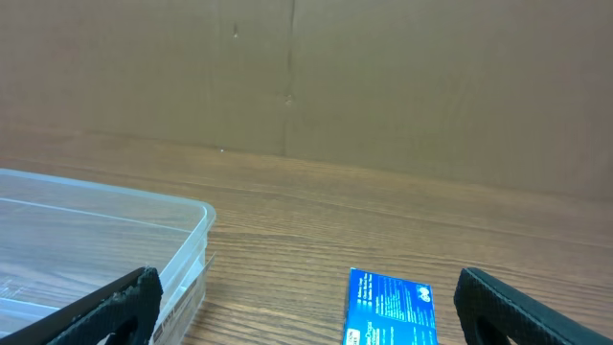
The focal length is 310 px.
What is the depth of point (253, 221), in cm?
43.2
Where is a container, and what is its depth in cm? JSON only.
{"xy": [86, 230], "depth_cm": 31.9}
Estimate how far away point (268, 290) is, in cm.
32.6
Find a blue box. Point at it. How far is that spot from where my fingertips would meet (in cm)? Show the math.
Where the fingertips would meet: pixel (303, 285), depth ~ 9.5 cm
Blue box: pixel (390, 302), depth ~ 28.8 cm
Ahead = object depth - fingertip depth = 28.8 - 9.5 = 19.3 cm
Right of the fingertips ~ 8.1 cm
Down from the fingertips ~ 8.7 cm
Straight-line distance = sqrt(ahead**2 + right**2 + down**2) = sqrt(19.3**2 + 8.1**2 + 8.7**2) = 22.7 cm
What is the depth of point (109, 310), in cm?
7.3
